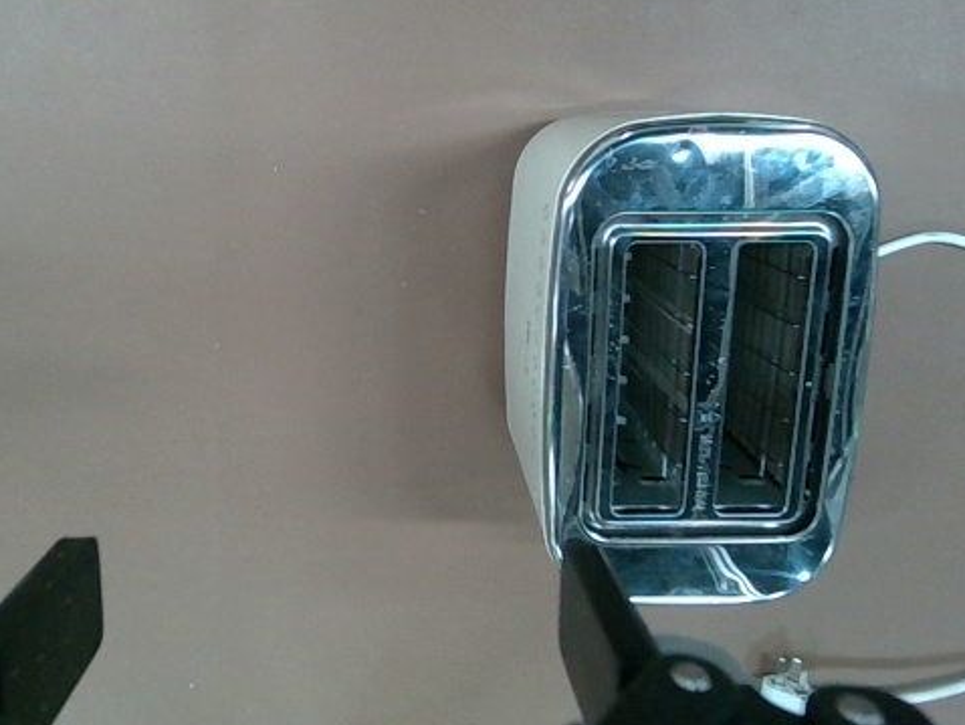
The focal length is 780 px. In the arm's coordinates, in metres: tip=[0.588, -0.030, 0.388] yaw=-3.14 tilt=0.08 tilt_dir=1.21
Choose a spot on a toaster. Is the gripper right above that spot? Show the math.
Toaster: at (685, 334)
Where the gripper would land: (382, 256)
Error right in the picture: about 0.152 m
Error up in the picture: about -0.012 m
Picture right, in the arm's axes = (cos(yaw), sin(yaw)) = (cos(-3.14), sin(-3.14)) = (-1.000, -0.002)
Picture up, in the arm's axes = (-sin(yaw), cos(yaw)) = (0.002, -1.000)
Move = error right * picture right + error up * picture up = 0.152 * (-1.000, -0.002) + (-0.012) * (0.002, -1.000) = (-0.152, 0.012) m
Target = tip + move = (0.588, -0.030) + (-0.152, 0.012) = (0.436, -0.018) m
Distance to move = sqrt((-0.152)^2 + 0.012^2) = 0.152 m
Lined up (within 0.02 m)? 0.152 >= 0.02, so no
